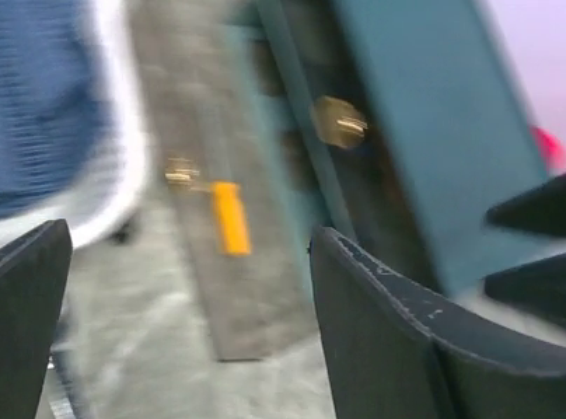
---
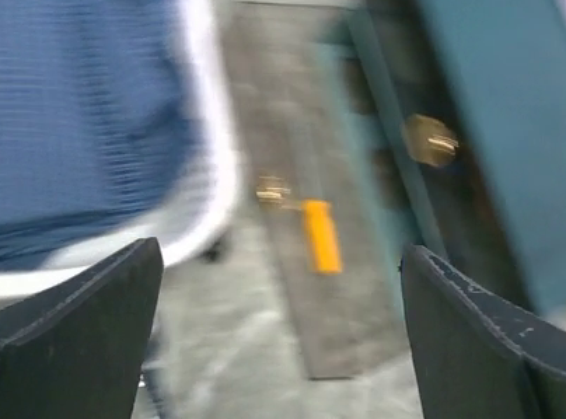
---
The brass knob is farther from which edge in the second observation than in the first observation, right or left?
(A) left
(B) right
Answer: (A) left
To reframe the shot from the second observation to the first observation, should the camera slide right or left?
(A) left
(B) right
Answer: (B) right
